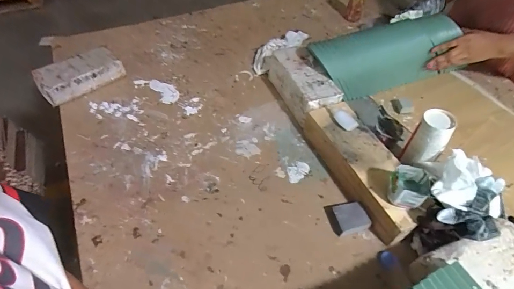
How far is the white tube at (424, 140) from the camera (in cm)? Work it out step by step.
Edge pixels: (445, 110), (413, 164)
Real size ≈ 13.3 cm
Apparent size = √((445 - 413)² + (164 - 110)²) = 63 px
Focal length ≈ 310 px
Depth = focal length × real size / apparent size = 310 × 13.3 / 63 = 65.4 cm
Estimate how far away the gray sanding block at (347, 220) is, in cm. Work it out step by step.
Edge pixels: (329, 221), (367, 213)
Real size ≈ 8.0 cm
Apparent size = √((367 - 329)² + (221 - 213)²) = 39 px
Depth = focal length × real size / apparent size = 310 × 8.0 / 39 = 63.6 cm
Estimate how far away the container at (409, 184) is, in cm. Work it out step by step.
Edge pixels: (408, 165), (408, 208)
Real size ≈ 8.3 cm
Apparent size = 208 - 165 = 43 px
Depth = focal length × real size / apparent size = 310 × 8.3 / 43 = 59.8 cm
